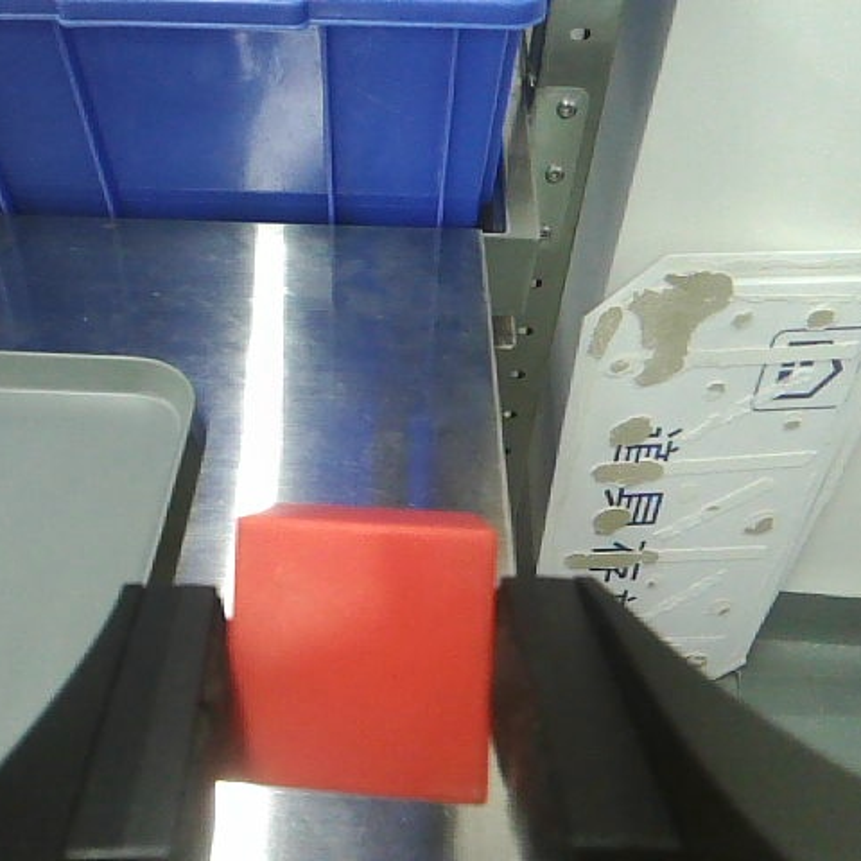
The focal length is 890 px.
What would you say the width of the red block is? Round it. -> 3 cm
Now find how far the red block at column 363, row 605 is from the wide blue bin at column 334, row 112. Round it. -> 44 cm
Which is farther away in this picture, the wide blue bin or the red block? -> the wide blue bin
